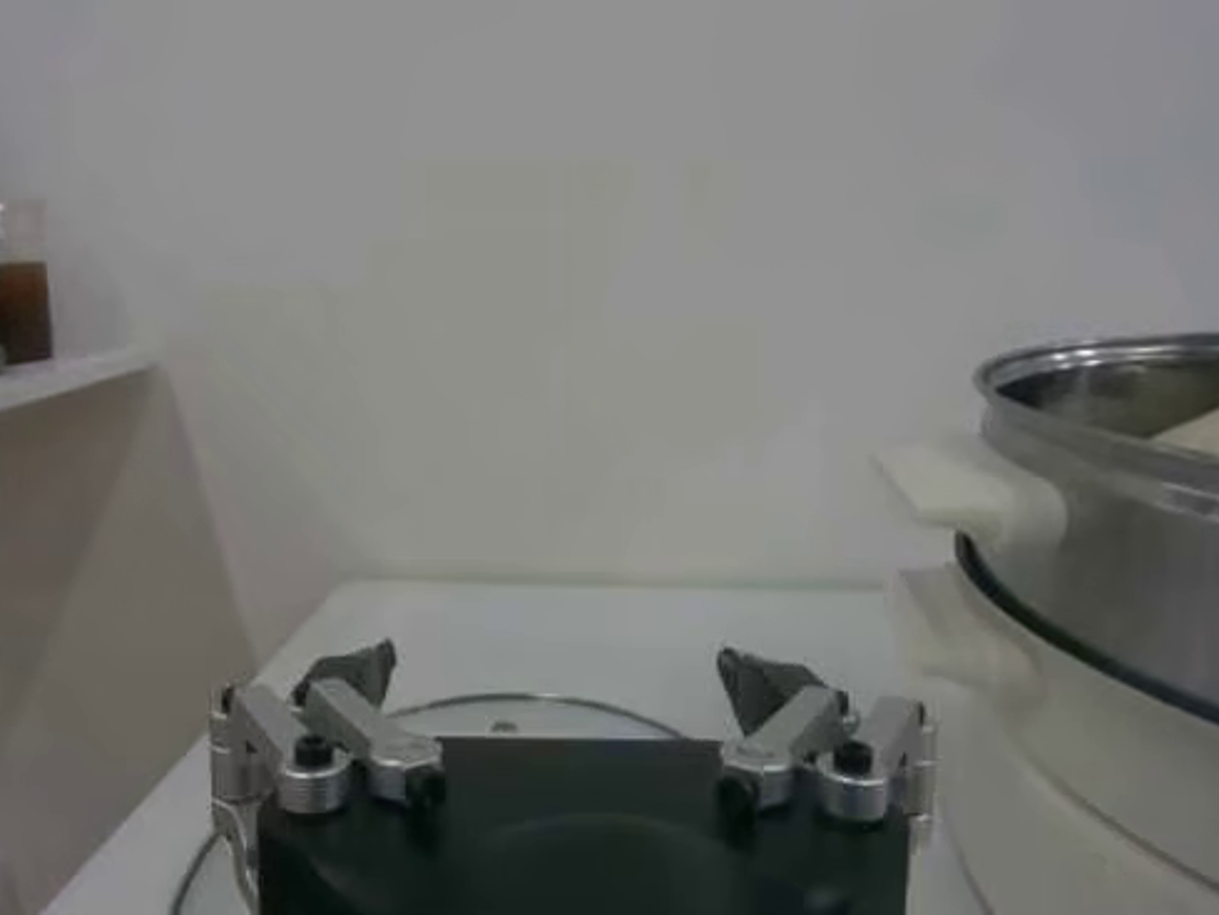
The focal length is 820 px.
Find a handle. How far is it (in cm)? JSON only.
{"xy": [968, 493], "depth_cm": 27.8}
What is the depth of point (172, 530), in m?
0.75
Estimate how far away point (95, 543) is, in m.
0.77
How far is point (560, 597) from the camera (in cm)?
65.1
